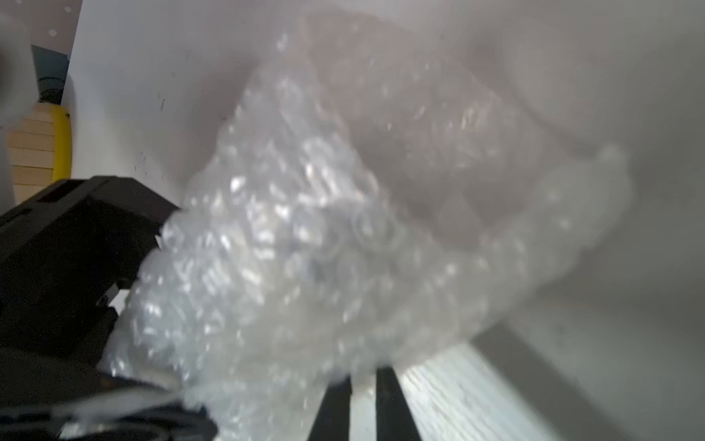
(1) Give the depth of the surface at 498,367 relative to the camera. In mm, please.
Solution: 108 mm, roughly.
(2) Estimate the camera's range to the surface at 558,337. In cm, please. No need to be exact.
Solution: About 10 cm from the camera.
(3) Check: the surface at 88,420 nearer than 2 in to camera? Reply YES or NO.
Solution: NO
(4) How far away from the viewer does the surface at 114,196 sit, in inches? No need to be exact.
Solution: About 6 in from the camera.
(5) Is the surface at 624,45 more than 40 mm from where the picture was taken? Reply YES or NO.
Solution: YES
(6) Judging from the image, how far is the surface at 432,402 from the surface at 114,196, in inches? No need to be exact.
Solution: Straight line: 6 in.
